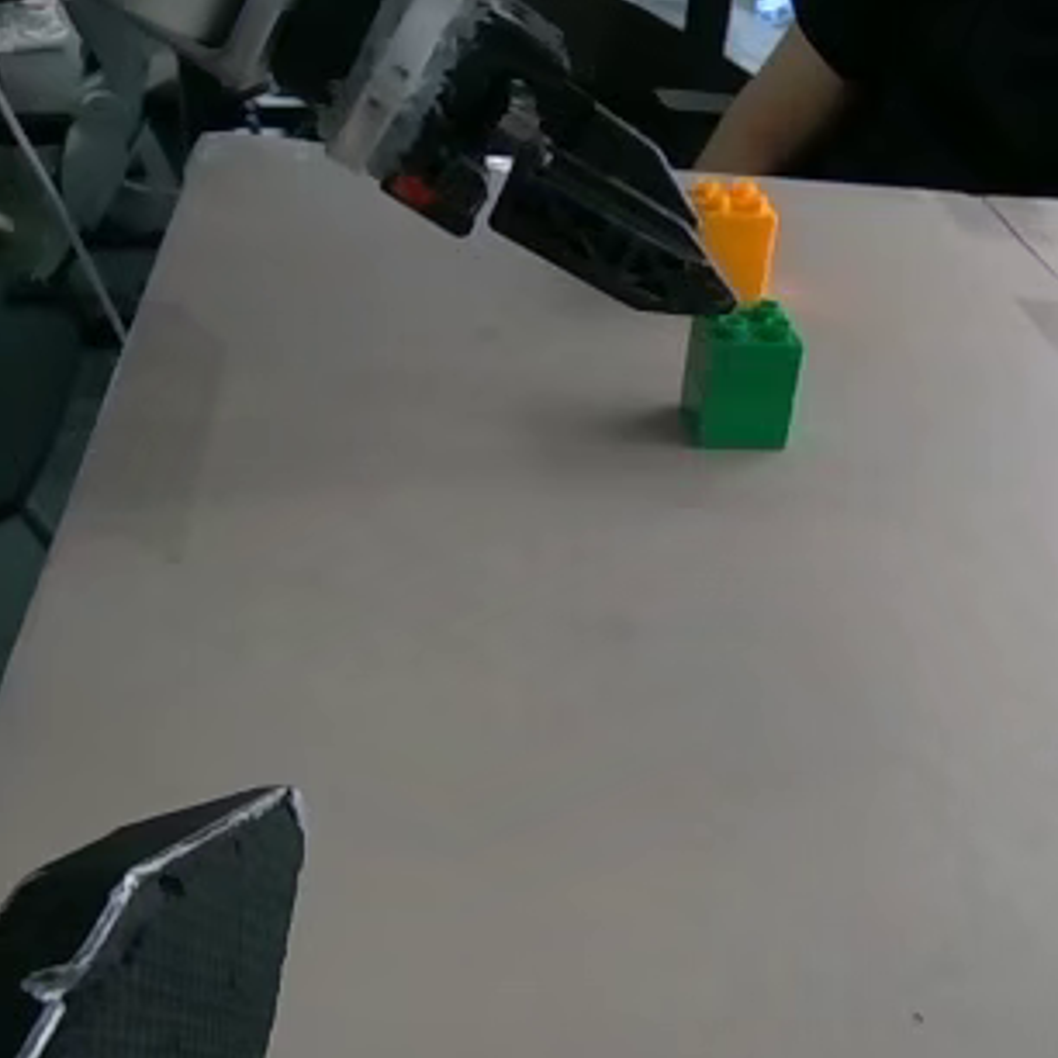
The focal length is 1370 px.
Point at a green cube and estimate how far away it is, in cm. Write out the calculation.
Location: (741, 361)
Opposite edges: (743, 312), (743, 447)
Size in the image = 447 − 312 = 135 px
Physical size ≈ 4.4 cm
Depth = focal length × physical size ÷ size in the image = 1370 × 4.4 ÷ 135 = 44.7 cm
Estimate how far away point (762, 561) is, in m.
0.402
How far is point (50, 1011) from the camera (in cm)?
6.5
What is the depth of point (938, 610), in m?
0.393
